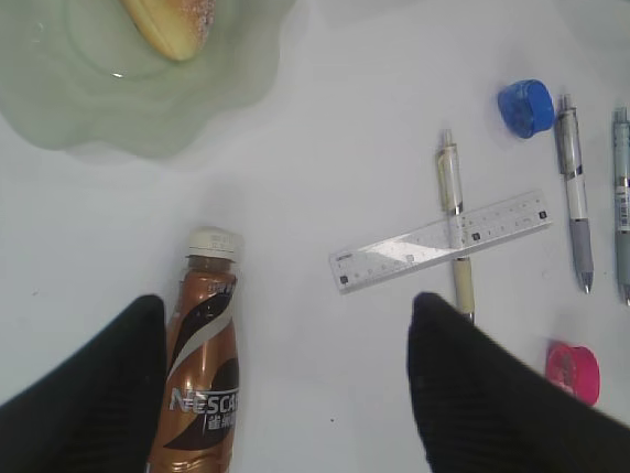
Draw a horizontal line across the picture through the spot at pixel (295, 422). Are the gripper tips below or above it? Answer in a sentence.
The gripper tips appear above the spot at pixel (295, 422) in the picture.
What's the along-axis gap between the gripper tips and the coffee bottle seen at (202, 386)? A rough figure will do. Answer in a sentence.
In the pointing direction, the distance still to close between the jaws and the coffee bottle seen at (202, 386) is 0.16 m.
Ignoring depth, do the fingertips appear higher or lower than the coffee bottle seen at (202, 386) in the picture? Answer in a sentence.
The fingertips are higher in the picture.
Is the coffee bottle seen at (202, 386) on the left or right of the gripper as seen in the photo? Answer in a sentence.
The lateral correction needed for the coffee bottle seen at (202, 386) is to the left.
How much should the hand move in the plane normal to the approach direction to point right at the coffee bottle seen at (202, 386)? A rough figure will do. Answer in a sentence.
The alignment correction needed for the coffee bottle seen at (202, 386) in the end effector's frame is 0.05 m to the left and 0.15 m down.
